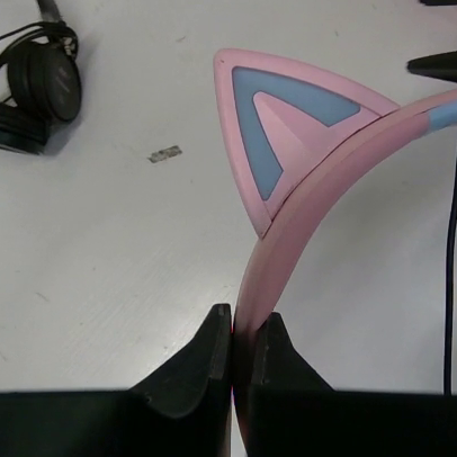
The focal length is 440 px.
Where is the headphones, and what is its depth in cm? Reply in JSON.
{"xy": [43, 73], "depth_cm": 35.6}
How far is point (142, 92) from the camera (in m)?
0.421
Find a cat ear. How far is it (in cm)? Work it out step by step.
Position in the image: (287, 110)
Opposite edges: (218, 52), (320, 162)
Apparent size = sqrt((320 - 218)^2 + (162 - 52)^2) = 150 px
True size ≈ 4.2 cm
Depth = focal length * true size / apparent size = 440 * 4.2 / 150 = 12.3 cm
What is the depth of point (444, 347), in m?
0.415
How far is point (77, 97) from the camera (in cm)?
40.5
